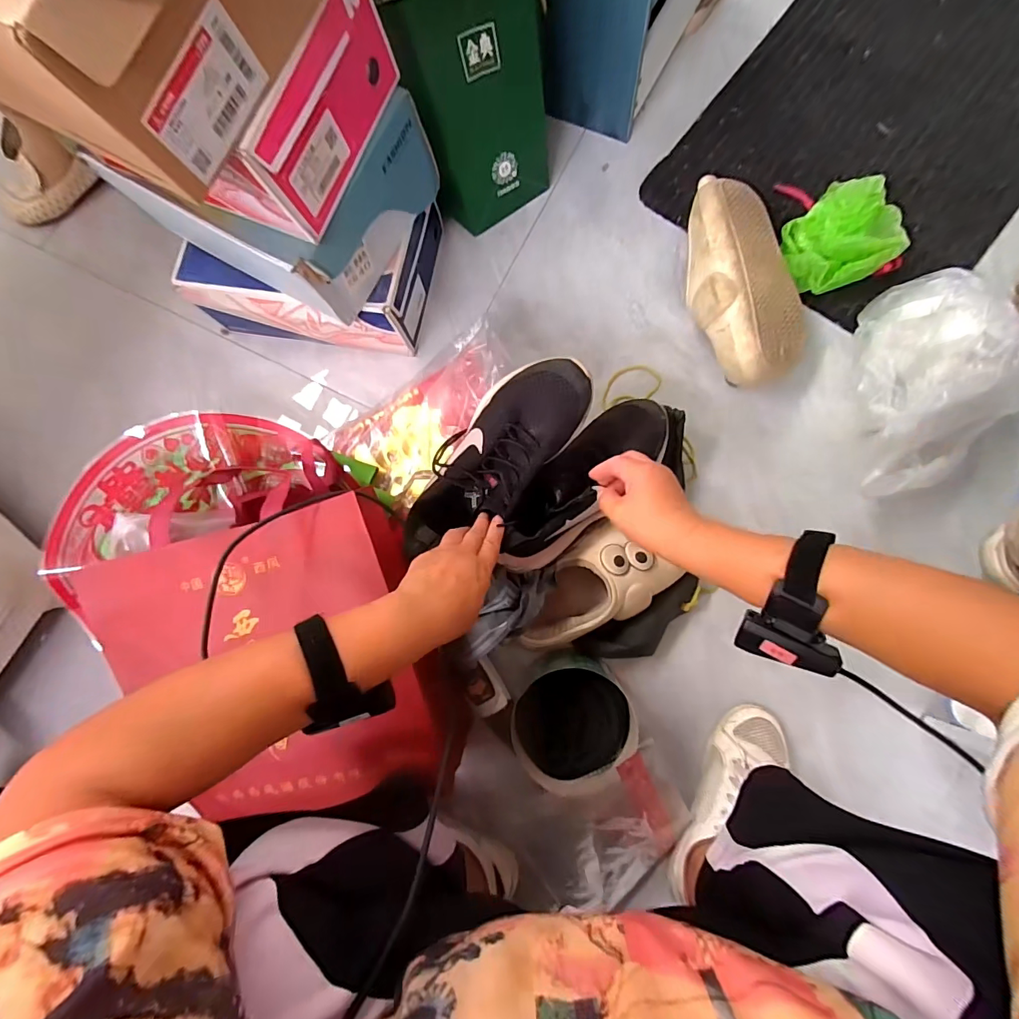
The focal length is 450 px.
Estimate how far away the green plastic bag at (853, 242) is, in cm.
60.8
